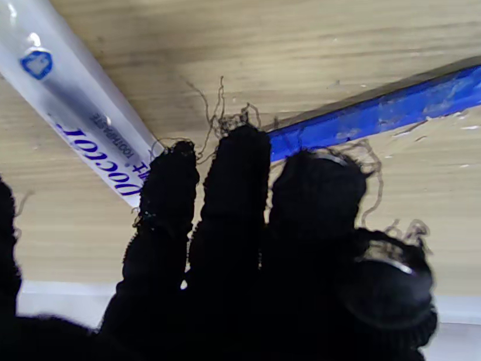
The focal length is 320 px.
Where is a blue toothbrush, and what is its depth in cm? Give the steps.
Position in the image: (415, 101)
Opposite edges: (419, 83), (429, 118)
Span in the image = √((429 − 419)² + (118 − 83)²) = 36 px
Real span ≈ 1.4 cm
Distance from the camera = focal length × real span / span in the image = 320 × 1.4 / 36 = 12.4 cm
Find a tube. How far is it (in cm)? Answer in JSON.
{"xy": [63, 92], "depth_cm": 11.1}
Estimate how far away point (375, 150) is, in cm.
16.5
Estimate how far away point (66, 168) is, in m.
0.20
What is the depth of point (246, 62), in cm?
12.3
